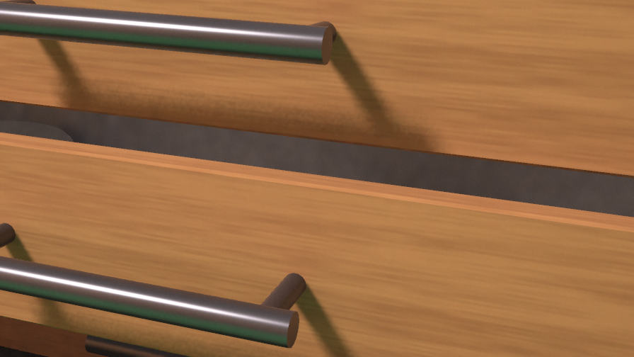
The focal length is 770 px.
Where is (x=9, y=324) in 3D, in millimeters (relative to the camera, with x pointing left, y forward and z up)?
(170, 428, -80)

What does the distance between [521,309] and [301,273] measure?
7.1cm

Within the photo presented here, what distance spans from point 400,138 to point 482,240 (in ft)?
0.146

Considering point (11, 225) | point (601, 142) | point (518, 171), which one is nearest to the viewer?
point (601, 142)

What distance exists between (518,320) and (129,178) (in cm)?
13.6

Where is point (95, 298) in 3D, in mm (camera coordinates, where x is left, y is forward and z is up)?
(69, 239, -37)

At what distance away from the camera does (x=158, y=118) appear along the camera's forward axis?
280 mm

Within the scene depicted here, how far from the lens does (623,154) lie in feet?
0.769

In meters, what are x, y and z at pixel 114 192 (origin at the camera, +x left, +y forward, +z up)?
(0.071, 0.269, -0.005)

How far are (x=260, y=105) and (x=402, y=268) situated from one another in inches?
2.93

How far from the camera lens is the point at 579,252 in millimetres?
225

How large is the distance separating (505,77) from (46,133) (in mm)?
282

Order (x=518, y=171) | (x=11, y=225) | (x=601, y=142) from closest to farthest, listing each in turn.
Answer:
(x=601, y=142) → (x=11, y=225) → (x=518, y=171)

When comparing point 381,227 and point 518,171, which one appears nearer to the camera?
point 381,227

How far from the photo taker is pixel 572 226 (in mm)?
224

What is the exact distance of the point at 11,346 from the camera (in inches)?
17.02

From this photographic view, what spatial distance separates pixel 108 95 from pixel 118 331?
0.087 m

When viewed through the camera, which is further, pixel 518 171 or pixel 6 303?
pixel 518 171

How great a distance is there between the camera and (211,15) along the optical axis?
26.4cm

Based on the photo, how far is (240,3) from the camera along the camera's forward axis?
0.259 m

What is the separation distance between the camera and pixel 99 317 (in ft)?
0.939

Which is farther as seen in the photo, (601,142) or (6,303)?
(6,303)

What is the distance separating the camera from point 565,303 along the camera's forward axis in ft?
0.756
